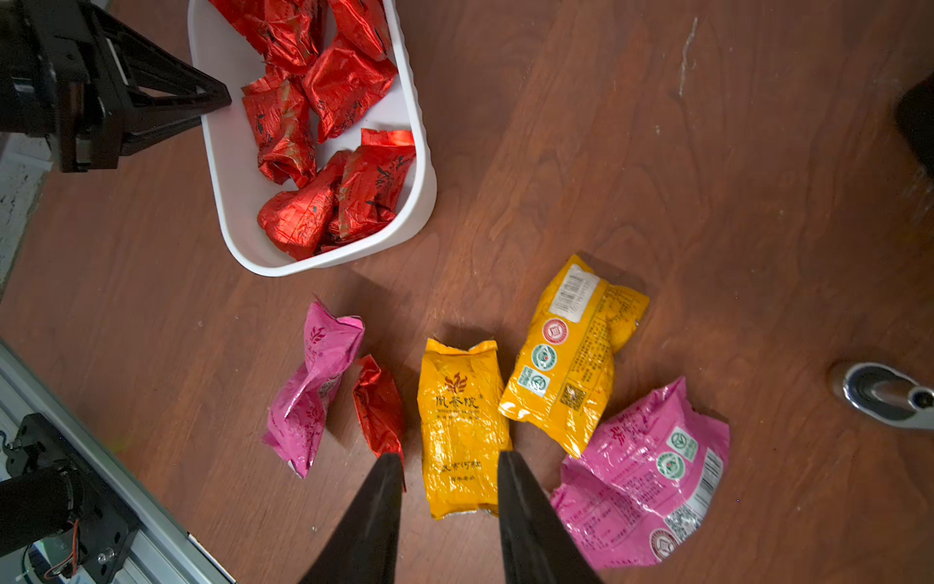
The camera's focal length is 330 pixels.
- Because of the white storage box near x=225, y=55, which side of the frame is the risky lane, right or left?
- left
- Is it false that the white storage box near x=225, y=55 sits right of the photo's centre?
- yes
